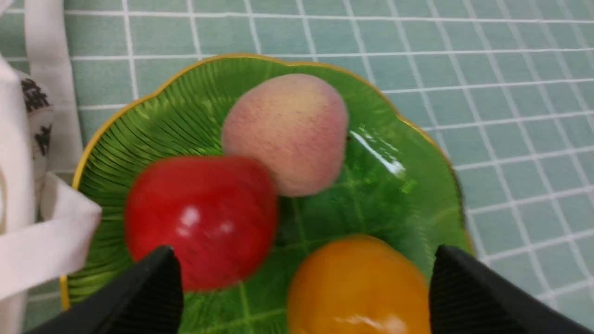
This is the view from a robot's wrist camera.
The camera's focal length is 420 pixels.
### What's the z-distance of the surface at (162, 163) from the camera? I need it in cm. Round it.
21

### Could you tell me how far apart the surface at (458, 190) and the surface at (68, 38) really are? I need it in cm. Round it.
29

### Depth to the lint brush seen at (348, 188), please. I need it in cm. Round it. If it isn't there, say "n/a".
n/a

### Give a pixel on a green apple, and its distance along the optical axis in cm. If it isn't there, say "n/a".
n/a

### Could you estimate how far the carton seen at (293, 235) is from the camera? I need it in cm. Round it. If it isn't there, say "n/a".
n/a

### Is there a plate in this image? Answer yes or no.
Yes.

